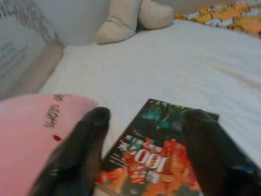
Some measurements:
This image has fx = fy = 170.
Let me know the depth of the book at (157, 159).
A. 537 mm B. 257 mm C. 372 mm D. 775 mm
B.
camera to the spot at (157, 164) longer than camera to the spot at (140, 6)?
A. No B. Yes
A.
In this picture, how far from the camera is the spot at (139, 155)?
A. 59 mm B. 270 mm C. 581 mm D. 126 mm
B.
camera distance: the spot at (148, 121) less than the spot at (33, 13)?
A. No B. Yes
B.
i need the depth for the spot at (125, 35)
A. 906 mm B. 1316 mm C. 624 mm D. 1912 mm
A.
